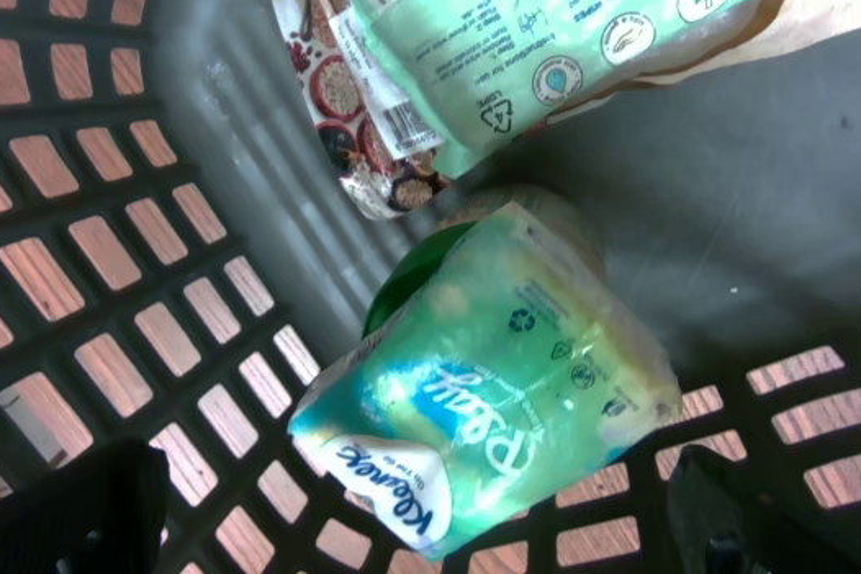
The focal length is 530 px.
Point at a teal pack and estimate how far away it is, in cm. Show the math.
Position in the image: (506, 385)
Edges: (400, 311), (569, 484)
Size in the image = √((569 − 400)² + (484 − 311)²) = 242 px
True size ≈ 4.9 cm
Distance = focal length × true size ÷ size in the image = 530 × 4.9 ÷ 242 = 10.7 cm
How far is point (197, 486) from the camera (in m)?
0.17
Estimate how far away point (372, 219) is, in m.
0.21
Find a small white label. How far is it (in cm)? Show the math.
Position in the image: (408, 138)
Edges: (331, 23), (419, 151)
Size in the image = √((419 − 331)² + (151 − 23)²) = 155 px
True size ≈ 4.8 cm
Distance = focal length × true size ÷ size in the image = 530 × 4.8 ÷ 155 = 16.4 cm
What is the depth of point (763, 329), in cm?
19.1
